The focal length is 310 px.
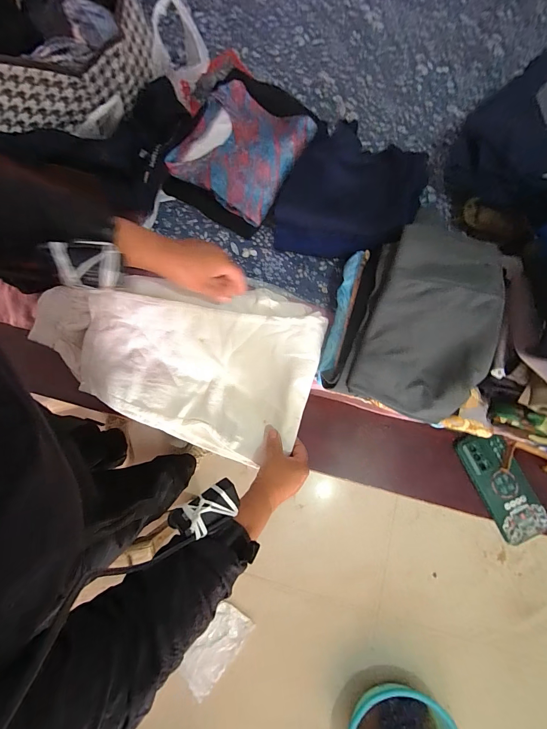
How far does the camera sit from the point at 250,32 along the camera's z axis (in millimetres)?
745

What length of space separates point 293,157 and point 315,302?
253 mm

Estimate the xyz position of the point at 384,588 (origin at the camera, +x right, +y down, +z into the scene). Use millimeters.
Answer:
(392, 791, 1113)

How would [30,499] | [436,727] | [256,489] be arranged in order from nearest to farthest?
[30,499]
[256,489]
[436,727]

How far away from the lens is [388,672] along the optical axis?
1063 mm

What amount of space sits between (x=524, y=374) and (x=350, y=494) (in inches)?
33.84

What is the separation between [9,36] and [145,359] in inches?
26.53

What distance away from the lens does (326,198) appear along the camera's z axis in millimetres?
502

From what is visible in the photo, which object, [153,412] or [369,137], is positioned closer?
[153,412]

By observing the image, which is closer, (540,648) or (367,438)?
(367,438)

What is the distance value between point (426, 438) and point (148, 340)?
0.482m

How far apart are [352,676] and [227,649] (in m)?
0.439

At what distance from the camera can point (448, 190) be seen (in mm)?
616

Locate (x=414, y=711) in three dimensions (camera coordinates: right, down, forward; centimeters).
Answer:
(44.9, 110.1, 99.9)

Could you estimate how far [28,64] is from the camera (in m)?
0.458

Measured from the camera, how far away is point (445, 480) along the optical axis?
1.639 ft

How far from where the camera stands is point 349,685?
105.9cm

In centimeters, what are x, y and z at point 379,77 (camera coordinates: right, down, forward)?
(23.9, -64.7, 71.0)

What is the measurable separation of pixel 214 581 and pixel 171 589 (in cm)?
4.1

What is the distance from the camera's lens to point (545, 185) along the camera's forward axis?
1.683ft

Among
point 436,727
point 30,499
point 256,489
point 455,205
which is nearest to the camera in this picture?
point 30,499

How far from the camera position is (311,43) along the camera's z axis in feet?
2.445
